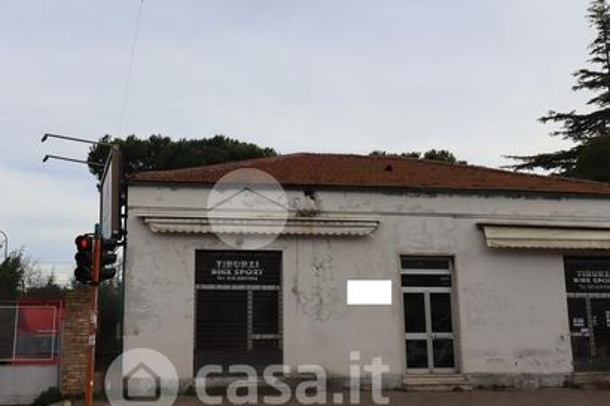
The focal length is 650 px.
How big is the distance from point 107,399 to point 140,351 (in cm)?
128

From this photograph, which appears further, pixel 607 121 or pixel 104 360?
pixel 607 121

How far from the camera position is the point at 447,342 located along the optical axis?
680 inches

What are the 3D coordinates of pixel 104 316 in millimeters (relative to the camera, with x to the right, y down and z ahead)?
(-6335, 3587, 20221)

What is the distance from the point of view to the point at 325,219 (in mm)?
16652

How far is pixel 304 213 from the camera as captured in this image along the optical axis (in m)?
16.6

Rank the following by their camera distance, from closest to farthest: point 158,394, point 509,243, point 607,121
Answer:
1. point 158,394
2. point 509,243
3. point 607,121

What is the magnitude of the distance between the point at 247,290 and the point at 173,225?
247 centimetres

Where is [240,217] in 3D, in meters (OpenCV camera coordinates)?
(-1.63, 0.38, 16.28)

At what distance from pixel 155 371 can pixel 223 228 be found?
3.78 metres

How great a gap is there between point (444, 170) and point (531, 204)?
2.78 m

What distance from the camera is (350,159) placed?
69.4ft

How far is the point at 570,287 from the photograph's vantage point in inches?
720

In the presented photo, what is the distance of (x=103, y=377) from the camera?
48.8ft

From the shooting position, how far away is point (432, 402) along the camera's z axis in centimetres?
1462

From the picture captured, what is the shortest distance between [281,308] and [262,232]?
6.34 feet

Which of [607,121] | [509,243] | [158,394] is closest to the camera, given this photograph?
[158,394]

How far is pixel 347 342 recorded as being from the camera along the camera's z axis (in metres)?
16.3

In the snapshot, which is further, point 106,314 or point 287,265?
point 106,314

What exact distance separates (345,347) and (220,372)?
10.3ft

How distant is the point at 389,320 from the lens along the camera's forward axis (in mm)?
16691

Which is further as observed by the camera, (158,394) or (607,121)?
(607,121)

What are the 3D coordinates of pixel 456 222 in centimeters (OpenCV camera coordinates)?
(395, 52, 1768)
